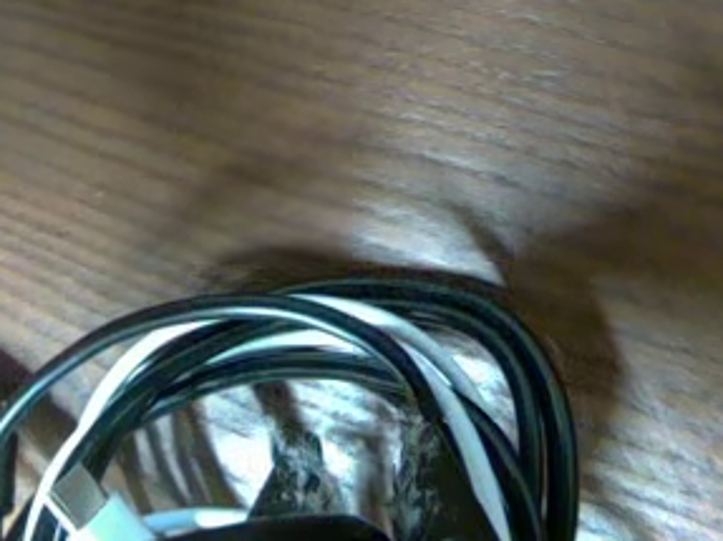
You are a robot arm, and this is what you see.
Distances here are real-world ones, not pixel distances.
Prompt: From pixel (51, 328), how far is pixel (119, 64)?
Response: About 53 mm, straight-line.

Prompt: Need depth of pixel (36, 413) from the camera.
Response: 160 mm or so.

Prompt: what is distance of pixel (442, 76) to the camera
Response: 124 mm or so.

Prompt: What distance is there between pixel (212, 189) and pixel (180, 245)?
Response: My estimate is 12 mm.

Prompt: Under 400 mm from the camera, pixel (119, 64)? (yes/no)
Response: Yes

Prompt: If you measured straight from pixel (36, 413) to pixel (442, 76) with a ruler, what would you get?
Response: Just about 102 mm.

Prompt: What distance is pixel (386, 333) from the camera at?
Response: The depth is 123 mm.

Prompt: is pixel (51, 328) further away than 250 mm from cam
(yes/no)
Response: No

